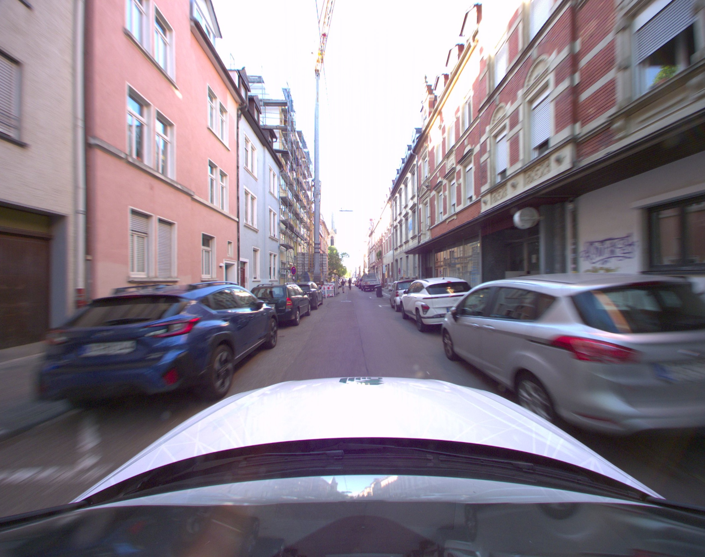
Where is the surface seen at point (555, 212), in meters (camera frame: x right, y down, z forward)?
(5.40, -1.75, 7.20)

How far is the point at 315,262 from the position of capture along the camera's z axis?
87.2 feet

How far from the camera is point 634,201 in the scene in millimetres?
5244

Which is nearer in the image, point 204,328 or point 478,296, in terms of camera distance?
point 204,328

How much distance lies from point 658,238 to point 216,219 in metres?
14.6

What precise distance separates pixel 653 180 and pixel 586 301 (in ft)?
16.0

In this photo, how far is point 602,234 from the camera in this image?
239 inches

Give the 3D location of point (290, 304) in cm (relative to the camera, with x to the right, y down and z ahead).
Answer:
(-222, 90, 880)

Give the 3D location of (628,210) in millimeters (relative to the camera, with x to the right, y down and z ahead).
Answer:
(5634, -1357, 5478)

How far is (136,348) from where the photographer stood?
2.94 meters

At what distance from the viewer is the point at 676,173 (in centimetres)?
469

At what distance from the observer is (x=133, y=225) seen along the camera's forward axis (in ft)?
24.8

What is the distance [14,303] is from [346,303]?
12.7 m

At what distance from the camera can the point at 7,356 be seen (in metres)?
5.06

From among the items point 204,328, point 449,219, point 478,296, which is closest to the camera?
point 204,328

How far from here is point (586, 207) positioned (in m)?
6.43

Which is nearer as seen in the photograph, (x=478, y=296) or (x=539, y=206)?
(x=478, y=296)

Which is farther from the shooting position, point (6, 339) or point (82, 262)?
point (82, 262)

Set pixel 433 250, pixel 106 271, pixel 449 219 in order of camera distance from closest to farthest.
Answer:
pixel 106 271
pixel 449 219
pixel 433 250

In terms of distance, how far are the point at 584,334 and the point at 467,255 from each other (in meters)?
12.6

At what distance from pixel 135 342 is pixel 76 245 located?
5223 millimetres

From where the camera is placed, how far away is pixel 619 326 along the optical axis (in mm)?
2204

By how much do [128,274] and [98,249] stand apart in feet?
3.30
